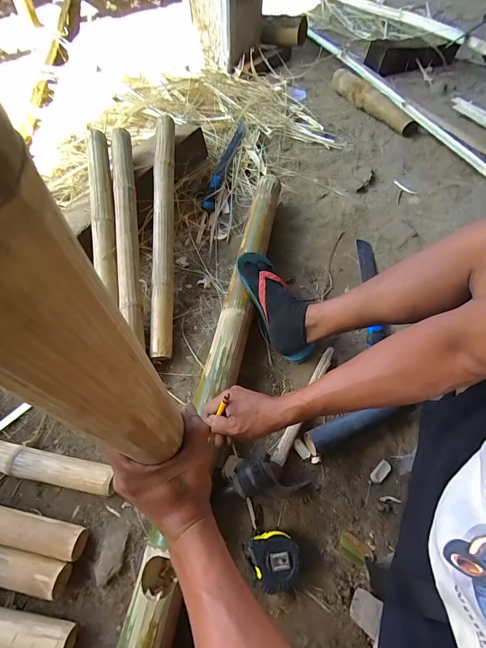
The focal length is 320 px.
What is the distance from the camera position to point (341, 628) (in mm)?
502

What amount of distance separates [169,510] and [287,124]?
131.3 cm

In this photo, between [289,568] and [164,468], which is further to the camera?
[289,568]

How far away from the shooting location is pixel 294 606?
51.2 cm

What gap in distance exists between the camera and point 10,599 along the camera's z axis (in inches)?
20.46

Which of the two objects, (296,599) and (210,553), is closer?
(210,553)

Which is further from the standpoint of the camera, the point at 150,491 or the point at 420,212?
the point at 420,212

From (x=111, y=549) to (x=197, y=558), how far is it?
357 millimetres

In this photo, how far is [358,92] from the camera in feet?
4.36

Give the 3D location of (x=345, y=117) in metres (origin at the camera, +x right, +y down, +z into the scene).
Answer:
(0.418, -0.844, 1.313)

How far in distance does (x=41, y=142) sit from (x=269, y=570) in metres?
1.51

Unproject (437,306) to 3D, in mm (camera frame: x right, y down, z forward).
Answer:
(303, -28, 504)

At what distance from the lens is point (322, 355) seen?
2.313 ft

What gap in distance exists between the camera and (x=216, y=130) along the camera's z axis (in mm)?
1091

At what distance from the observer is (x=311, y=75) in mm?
1455

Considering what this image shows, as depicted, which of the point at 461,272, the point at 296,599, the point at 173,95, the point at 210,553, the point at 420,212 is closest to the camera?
the point at 210,553

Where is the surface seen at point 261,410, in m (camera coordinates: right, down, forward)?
(0.025, 0.118, 0.439)

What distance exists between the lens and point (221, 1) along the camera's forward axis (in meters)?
1.23

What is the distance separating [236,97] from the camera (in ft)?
3.91

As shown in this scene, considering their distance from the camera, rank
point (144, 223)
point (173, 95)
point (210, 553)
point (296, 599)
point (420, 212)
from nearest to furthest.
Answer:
point (210, 553) < point (296, 599) < point (144, 223) < point (420, 212) < point (173, 95)

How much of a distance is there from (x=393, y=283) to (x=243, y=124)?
918 millimetres

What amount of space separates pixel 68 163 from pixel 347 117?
1.08 m

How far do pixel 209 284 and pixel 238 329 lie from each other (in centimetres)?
21.3
